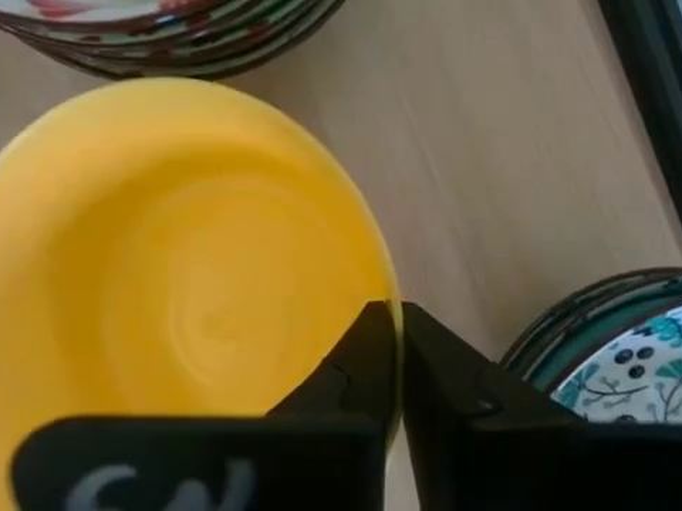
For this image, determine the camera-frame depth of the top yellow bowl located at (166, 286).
15.1 centimeters
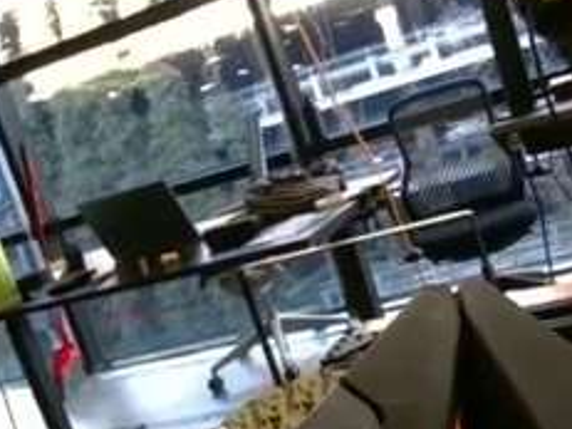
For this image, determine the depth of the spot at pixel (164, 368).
388.6 centimeters
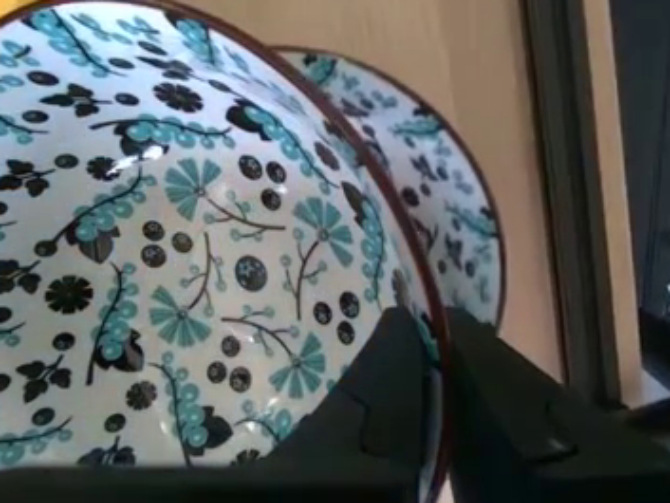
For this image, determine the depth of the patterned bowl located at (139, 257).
15.8 centimeters
